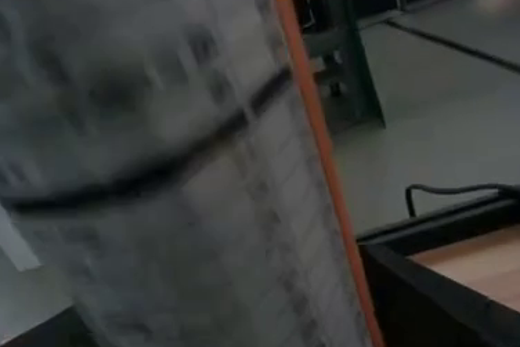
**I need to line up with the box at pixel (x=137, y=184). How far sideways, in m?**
left by 0.020 m

